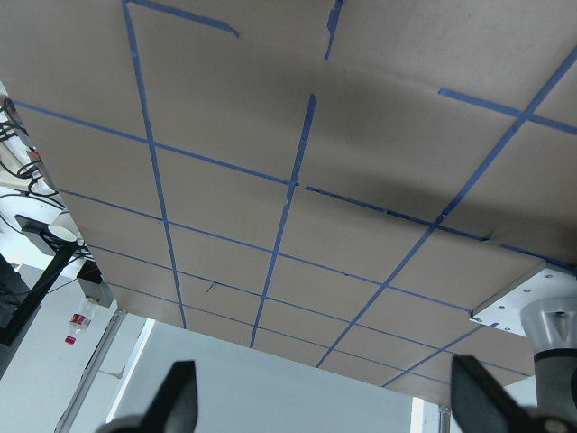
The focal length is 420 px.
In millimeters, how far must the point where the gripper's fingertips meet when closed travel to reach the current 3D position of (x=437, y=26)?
387

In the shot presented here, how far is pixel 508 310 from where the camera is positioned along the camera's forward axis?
815mm

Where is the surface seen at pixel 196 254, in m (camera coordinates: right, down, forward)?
(-0.216, 0.089, 0.972)

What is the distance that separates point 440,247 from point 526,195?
18.0 cm

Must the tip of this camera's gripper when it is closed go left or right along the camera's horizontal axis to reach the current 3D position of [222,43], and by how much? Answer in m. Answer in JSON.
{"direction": "left", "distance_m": 0.093}

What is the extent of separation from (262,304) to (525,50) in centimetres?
86.6

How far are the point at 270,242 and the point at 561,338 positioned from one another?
546 mm

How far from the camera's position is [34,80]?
62.5cm

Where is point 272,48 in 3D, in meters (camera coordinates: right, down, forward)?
(-0.021, -0.195, 0.487)

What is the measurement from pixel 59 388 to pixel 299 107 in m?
2.478

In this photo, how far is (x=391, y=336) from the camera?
42.92 inches

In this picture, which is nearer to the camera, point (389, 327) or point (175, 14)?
point (175, 14)

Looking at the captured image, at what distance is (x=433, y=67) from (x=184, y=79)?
31.3cm

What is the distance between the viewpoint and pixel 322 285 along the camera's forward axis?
3.114 feet

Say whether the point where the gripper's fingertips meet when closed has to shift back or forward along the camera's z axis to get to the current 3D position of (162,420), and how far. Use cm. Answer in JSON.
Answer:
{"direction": "back", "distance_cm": 5.0}

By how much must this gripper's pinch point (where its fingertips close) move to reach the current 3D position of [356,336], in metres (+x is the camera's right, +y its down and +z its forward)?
(0.168, 0.267, 0.982)

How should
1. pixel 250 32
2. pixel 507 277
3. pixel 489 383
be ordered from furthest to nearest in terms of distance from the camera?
pixel 507 277
pixel 250 32
pixel 489 383

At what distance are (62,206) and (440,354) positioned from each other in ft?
3.507

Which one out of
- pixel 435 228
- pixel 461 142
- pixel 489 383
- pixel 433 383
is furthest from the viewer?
pixel 433 383

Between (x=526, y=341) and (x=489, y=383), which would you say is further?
(x=526, y=341)

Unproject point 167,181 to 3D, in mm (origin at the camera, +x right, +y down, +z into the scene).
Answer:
(-223, -63, 760)

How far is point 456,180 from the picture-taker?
1.926 feet

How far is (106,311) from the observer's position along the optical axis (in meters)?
1.573

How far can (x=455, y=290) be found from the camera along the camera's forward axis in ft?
2.707

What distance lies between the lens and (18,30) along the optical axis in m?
0.553

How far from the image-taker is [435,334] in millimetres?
1017

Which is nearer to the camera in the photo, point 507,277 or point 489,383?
point 489,383
